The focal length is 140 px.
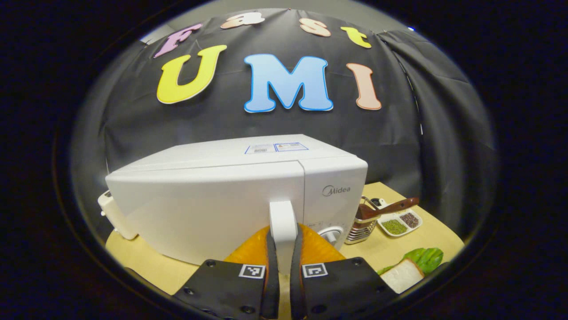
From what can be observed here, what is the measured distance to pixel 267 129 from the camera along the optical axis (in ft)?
1.72

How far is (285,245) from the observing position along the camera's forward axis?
10.4cm

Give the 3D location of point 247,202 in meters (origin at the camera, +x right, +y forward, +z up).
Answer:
(-0.035, 0.129, -0.044)

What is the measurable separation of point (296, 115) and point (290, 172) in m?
0.46

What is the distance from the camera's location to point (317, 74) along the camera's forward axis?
486 mm

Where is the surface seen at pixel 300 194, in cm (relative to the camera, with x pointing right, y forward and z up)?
(1.6, 13.5, -3.6)

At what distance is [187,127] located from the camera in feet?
1.48

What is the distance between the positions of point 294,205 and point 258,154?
86 mm

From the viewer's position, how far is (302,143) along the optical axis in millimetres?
245

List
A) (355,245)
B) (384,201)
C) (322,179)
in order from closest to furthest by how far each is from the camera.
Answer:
(322,179) < (355,245) < (384,201)

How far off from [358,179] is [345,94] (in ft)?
1.87

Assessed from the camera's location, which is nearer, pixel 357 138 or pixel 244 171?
pixel 244 171

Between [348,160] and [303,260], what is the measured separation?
12.0 cm

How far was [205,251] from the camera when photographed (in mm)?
151

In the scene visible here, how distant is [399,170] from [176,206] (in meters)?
0.89

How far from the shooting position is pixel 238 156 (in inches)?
6.74

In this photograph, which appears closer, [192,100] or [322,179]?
[322,179]

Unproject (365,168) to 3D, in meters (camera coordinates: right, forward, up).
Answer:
(0.091, 0.138, -0.007)

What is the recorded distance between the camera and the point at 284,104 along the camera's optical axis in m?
0.51

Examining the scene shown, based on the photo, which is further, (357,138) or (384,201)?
(357,138)

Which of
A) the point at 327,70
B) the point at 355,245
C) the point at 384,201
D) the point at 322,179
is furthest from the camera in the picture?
the point at 327,70

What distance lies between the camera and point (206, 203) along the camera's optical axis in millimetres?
124

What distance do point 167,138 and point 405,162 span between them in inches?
46.31
